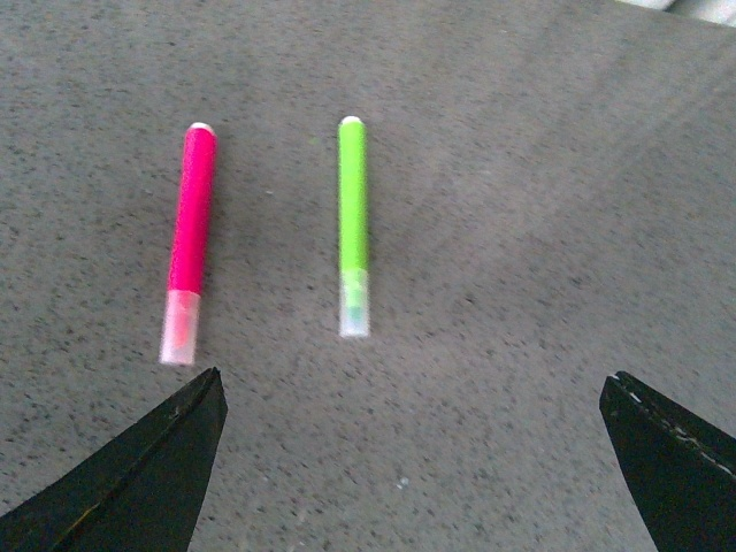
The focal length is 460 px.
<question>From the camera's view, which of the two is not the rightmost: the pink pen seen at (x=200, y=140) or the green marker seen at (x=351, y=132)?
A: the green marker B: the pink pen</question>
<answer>B</answer>
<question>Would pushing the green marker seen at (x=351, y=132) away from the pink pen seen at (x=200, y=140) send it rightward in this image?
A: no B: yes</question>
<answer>B</answer>
